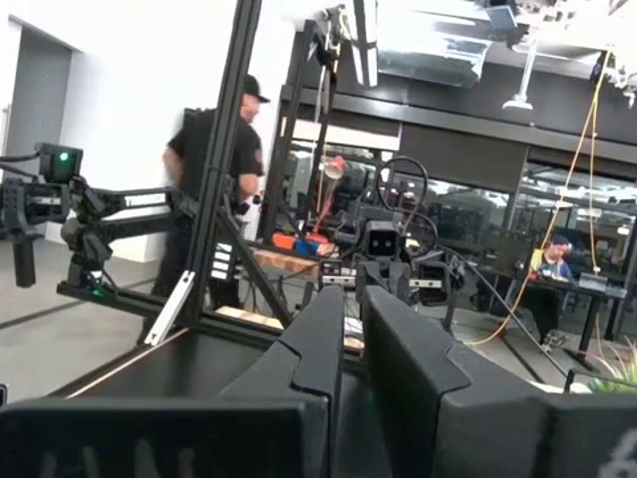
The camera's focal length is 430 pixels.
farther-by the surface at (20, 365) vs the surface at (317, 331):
2.18 m
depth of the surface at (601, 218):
4.13 m
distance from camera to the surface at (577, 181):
4.12 m
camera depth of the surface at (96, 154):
4.22 m
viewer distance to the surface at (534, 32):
3.58 m
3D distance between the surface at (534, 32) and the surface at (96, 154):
4.12 m
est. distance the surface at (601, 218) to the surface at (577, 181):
0.43 m
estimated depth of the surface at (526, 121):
4.13 m
